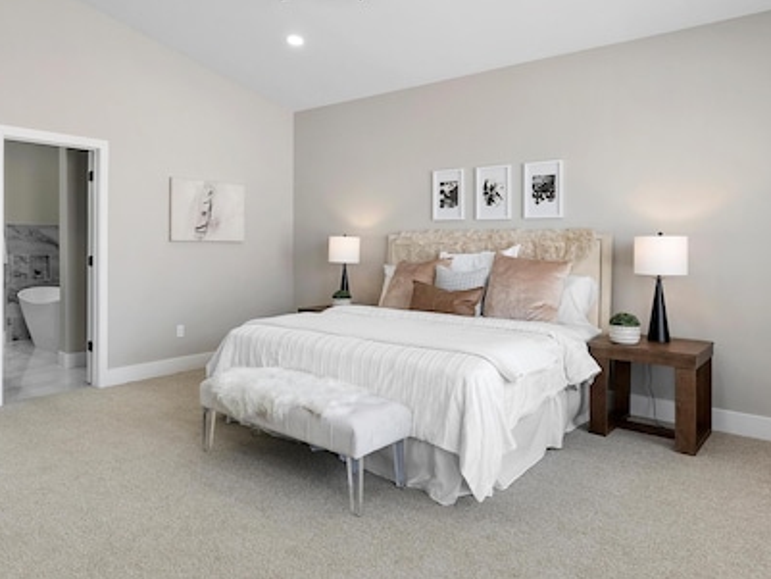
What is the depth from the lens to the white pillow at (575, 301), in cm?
423.4
